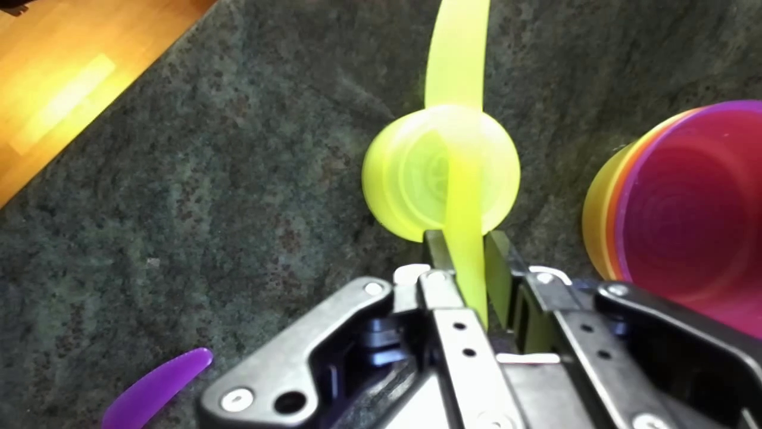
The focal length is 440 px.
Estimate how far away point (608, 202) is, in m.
0.215
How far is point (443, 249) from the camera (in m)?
0.150
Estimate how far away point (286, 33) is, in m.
0.250
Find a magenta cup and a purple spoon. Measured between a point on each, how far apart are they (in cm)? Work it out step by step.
Magenta cup: pixel (689, 210), depth ≈ 25.2 cm
Purple spoon: pixel (149, 394), depth ≈ 25.8 cm
Offset across the image ≈ 33.3 cm
Depth offset = 25.8 - 25.2 = 0.6 cm
Distance = √(offset across the image² + depth offset²) = √(33.3² + 0.6²) = 33.3 cm
